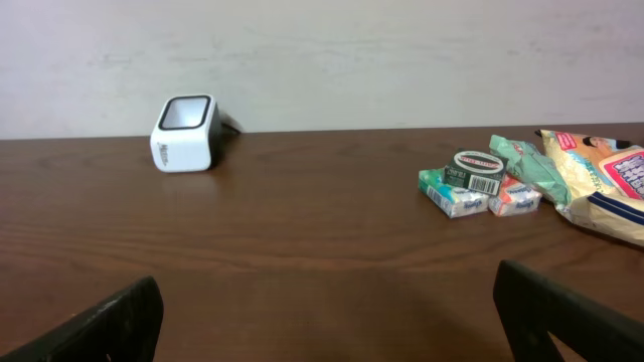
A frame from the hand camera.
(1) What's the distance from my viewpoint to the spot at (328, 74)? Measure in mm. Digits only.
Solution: 566
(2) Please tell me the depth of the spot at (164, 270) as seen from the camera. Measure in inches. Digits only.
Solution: 13.1
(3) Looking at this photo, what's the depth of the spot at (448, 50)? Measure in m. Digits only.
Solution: 0.538
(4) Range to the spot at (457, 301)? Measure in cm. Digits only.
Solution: 28.4
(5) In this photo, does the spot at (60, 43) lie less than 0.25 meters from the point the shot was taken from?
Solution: no
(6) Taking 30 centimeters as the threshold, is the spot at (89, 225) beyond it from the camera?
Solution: yes
